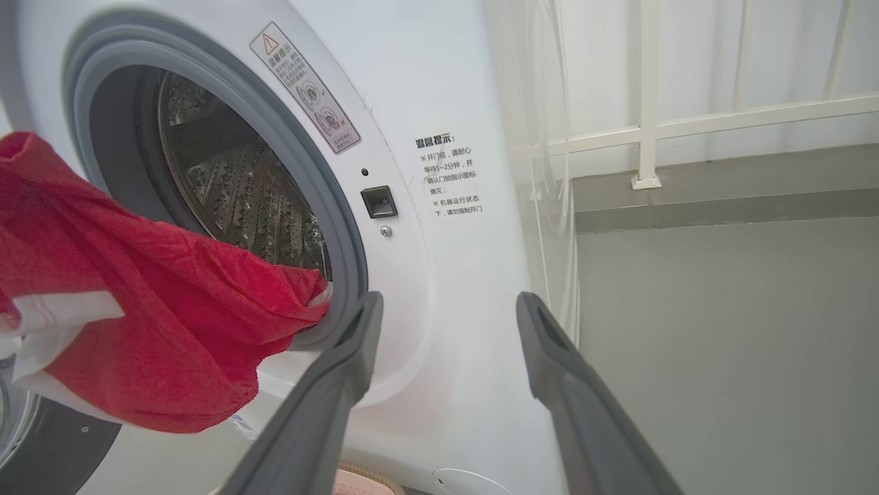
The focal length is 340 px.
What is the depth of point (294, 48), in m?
0.194
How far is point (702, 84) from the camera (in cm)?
77.5
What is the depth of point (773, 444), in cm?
42.3
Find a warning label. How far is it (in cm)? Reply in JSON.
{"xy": [306, 90], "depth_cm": 20.7}
